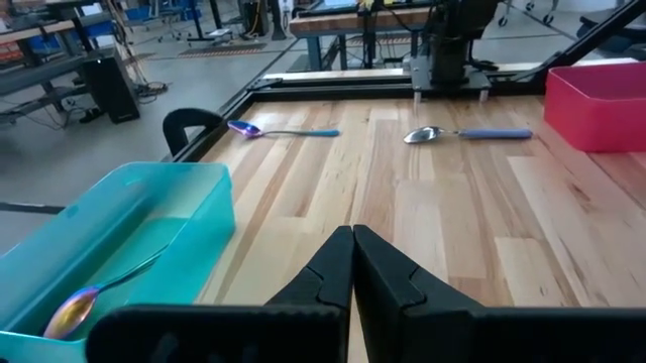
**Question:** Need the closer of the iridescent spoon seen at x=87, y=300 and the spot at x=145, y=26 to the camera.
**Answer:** iridescent spoon seen at x=87, y=300

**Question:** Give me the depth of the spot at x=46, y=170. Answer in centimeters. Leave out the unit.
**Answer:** 250.2

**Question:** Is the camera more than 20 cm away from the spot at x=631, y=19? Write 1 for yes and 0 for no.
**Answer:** 1

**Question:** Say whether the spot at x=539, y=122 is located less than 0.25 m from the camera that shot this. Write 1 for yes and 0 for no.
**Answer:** 0

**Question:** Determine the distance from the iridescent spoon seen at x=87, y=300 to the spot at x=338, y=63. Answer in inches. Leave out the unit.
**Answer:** 93.9

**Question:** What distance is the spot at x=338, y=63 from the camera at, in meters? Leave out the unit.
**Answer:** 2.409

